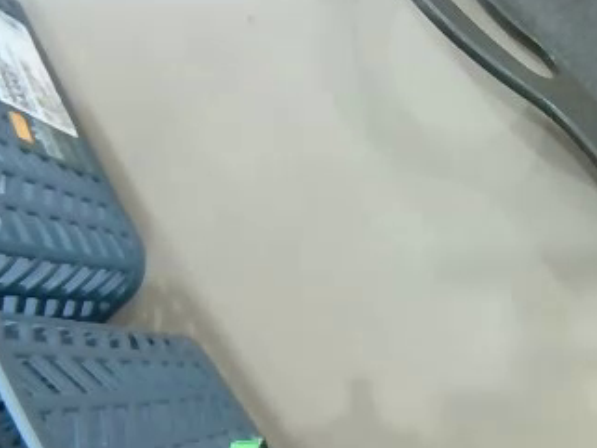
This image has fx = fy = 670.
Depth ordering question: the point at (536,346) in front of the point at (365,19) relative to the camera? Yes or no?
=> yes
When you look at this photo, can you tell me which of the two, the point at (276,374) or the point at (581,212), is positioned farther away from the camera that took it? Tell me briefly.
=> Probably the point at (276,374).
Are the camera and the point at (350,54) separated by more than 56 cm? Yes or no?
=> no
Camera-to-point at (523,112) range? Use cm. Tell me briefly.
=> Around 24.1 cm.
